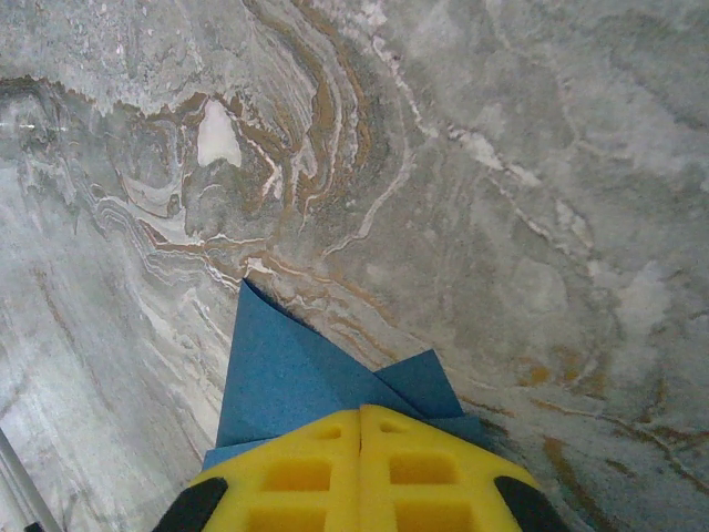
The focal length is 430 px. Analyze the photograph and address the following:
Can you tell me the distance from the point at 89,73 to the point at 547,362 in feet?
0.629

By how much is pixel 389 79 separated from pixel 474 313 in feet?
0.147

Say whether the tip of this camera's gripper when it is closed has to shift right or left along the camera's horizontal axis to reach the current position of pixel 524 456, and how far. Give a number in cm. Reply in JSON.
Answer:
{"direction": "right", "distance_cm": 2.7}

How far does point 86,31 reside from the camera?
0.163 meters

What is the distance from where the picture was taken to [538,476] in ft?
0.234

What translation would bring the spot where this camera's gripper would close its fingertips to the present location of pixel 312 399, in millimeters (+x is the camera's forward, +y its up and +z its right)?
(13, 3, -12)

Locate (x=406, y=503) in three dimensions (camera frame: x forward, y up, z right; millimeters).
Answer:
(58, -32, 7)

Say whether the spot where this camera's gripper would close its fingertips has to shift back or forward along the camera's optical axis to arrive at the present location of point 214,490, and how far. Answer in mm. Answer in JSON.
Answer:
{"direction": "back", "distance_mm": 32}

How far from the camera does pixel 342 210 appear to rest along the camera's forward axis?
3.59 inches

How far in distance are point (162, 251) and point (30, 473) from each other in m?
0.398

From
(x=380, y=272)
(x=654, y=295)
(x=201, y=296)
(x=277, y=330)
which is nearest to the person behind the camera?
(x=654, y=295)

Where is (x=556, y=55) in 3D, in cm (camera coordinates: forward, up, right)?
(6.0, 3.0, 2.8)

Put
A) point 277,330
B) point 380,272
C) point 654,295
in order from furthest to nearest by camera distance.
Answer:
point 277,330, point 380,272, point 654,295

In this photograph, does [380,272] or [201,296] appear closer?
[380,272]

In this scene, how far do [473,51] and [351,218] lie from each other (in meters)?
0.038

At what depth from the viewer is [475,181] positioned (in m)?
0.071

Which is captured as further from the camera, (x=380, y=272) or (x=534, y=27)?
(x=380, y=272)

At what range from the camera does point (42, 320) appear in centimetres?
27.8

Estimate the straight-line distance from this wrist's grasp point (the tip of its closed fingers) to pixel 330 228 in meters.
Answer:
0.044

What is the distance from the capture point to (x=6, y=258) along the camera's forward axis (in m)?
0.324

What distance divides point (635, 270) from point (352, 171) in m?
0.052

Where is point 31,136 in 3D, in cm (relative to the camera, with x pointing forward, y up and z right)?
(23.2, 7.0, -17.6)

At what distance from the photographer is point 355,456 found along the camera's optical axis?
0.229ft

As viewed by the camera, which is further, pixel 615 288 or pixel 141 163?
pixel 141 163

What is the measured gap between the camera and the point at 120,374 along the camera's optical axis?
0.197 m

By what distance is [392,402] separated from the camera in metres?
0.090

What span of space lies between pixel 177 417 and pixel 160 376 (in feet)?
0.058
